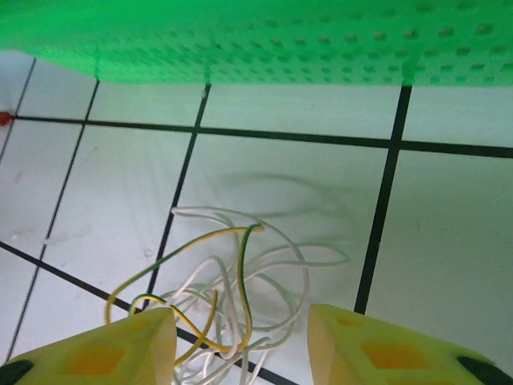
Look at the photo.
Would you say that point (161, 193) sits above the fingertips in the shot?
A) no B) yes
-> B)
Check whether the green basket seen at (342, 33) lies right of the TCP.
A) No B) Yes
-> B)
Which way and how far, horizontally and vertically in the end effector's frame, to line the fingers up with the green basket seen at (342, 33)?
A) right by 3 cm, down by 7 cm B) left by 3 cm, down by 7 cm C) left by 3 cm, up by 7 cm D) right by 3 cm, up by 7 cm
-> D)
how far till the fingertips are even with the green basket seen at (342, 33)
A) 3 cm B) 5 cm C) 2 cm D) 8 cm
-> A)
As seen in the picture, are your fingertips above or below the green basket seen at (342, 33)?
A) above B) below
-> B)
